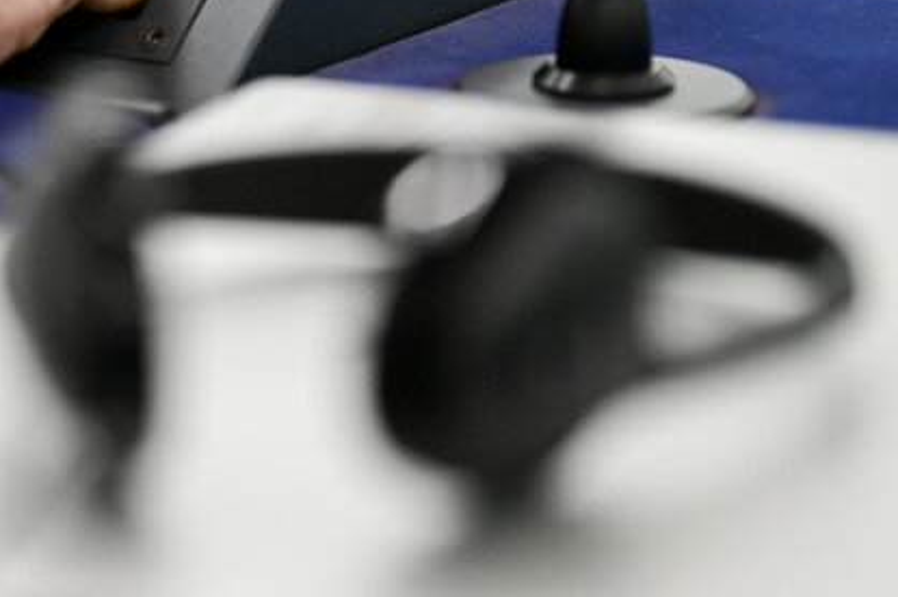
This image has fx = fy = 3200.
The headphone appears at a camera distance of 48.2 cm.
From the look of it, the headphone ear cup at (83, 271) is 50.2 cm from the camera.
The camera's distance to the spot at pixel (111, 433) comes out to 49.9 cm.
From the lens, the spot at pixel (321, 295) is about 55.1 cm away.
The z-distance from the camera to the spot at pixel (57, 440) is 50.3 cm.
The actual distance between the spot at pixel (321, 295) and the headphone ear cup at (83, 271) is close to 6.5 cm.
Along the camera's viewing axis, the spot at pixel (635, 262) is 48.3 cm out.
